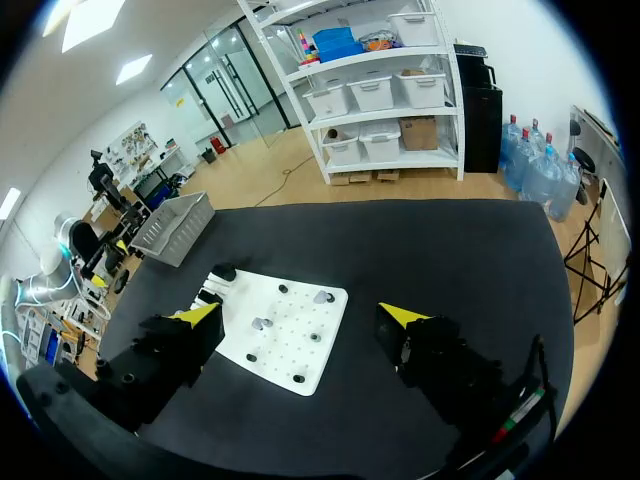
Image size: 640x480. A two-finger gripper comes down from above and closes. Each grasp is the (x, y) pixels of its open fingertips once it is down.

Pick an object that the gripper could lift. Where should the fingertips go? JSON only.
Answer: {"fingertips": [[299, 391], [302, 368]]}

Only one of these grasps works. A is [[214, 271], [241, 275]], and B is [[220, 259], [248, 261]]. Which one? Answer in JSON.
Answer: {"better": "A", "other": "misses"}

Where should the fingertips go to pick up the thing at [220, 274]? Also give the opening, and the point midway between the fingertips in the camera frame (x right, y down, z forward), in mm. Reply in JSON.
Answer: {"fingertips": [[213, 285], [238, 262]], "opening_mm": 71, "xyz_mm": [-163, 81, 394]}

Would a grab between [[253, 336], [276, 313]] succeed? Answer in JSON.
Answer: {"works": true}

